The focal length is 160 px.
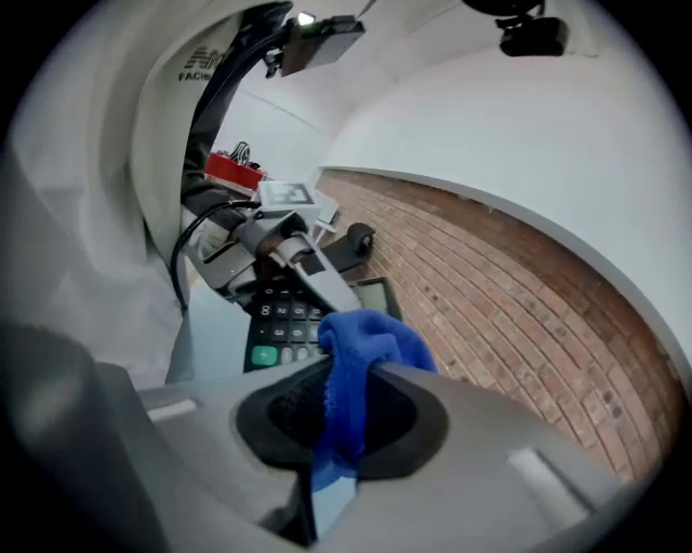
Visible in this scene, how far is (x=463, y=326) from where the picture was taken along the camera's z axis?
0.546 metres

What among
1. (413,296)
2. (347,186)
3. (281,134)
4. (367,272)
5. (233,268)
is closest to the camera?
(233,268)

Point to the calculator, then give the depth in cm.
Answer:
[287, 321], 13.5 cm

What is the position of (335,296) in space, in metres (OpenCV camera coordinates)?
(-0.009, 0.018, 0.144)

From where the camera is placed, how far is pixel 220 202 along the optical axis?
0.514 ft

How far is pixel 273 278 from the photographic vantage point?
0.165 m

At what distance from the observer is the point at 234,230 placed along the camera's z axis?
6.09 inches

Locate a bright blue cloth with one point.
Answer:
(364, 342)

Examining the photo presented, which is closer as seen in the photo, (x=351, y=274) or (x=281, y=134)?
(x=351, y=274)

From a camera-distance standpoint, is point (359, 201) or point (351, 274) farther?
point (359, 201)

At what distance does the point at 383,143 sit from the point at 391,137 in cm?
10.4

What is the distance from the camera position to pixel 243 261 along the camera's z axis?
0.449 ft

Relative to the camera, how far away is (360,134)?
174.5 centimetres

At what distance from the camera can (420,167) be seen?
30.83 inches

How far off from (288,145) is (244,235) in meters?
3.899

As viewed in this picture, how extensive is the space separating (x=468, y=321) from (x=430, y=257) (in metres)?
0.351

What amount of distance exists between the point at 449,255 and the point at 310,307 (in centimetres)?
74.6

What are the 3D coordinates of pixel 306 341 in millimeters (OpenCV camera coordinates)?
(-32, 53, 125)

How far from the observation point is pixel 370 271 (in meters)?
1.090
